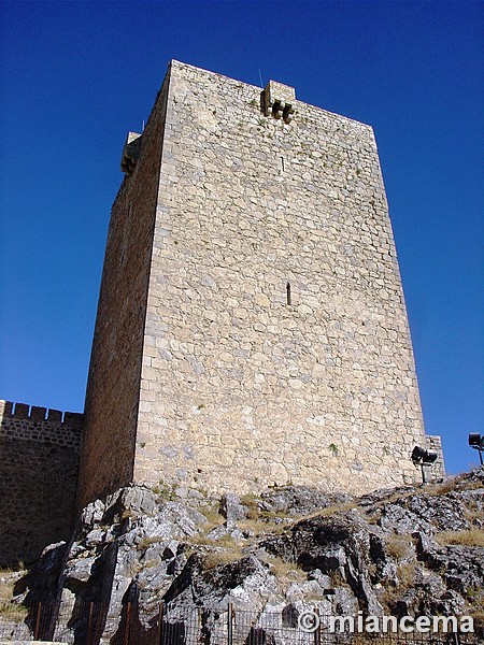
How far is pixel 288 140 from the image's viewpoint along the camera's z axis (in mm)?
15805

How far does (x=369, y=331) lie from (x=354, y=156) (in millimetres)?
4874

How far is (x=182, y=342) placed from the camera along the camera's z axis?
12.3m

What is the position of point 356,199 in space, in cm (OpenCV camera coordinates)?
(274, -295, 1595)

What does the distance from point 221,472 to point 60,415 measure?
6726 millimetres

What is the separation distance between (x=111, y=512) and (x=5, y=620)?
82.2 inches

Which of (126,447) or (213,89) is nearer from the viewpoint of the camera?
(126,447)

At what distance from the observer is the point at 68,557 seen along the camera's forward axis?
392 inches

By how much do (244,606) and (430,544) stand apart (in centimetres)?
267

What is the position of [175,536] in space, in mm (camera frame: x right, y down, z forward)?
(-947, 3071, 9547)

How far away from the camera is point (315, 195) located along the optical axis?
1542 centimetres

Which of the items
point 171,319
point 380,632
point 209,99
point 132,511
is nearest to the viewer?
point 380,632

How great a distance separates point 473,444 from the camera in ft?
39.2

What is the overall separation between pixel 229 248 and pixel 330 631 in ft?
26.8

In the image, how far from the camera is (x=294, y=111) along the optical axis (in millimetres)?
16266

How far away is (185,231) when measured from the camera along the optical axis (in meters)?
13.3

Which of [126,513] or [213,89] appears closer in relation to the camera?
[126,513]

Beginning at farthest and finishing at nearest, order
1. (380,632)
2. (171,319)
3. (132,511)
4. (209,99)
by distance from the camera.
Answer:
(209,99)
(171,319)
(132,511)
(380,632)

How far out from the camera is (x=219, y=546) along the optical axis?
30.6 feet

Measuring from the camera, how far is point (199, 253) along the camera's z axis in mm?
13258

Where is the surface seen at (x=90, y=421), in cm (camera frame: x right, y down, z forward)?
(-359, 236, 1585)

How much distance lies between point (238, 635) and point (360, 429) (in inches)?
267

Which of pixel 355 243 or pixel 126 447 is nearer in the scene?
pixel 126 447
